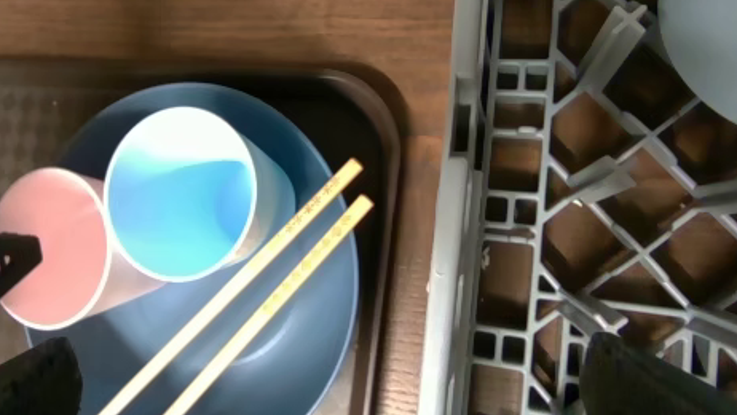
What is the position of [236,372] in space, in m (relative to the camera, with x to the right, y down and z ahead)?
(-0.077, 0.096, 0.298)

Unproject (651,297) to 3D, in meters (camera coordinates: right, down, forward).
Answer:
(0.130, 0.041, 0.253)

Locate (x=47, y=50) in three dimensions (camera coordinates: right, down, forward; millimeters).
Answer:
(-233, -114, 349)

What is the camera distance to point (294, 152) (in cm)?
26.0

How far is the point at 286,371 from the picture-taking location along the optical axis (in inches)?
11.14

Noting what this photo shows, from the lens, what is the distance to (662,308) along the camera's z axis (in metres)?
0.245

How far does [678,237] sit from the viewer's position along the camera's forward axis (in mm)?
260

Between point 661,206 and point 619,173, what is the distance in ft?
0.290

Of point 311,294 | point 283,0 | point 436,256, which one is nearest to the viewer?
point 436,256

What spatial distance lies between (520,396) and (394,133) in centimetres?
14.9

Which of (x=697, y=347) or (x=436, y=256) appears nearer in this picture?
(x=436, y=256)

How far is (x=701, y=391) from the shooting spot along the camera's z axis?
0.075 metres

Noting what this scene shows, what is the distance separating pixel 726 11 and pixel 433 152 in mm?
140

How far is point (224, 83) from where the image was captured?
0.320m

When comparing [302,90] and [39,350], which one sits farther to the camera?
[302,90]

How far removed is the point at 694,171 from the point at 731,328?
0.073m

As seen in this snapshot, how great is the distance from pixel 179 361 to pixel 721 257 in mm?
290

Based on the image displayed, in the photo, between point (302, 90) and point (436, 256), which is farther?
point (302, 90)

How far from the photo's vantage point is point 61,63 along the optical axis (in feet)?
1.132

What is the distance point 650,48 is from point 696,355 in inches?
5.71

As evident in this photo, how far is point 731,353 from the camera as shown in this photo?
0.239 m

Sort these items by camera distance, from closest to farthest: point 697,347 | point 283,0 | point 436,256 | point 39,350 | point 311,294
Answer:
point 39,350 → point 436,256 → point 697,347 → point 311,294 → point 283,0

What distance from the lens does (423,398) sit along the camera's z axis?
182mm
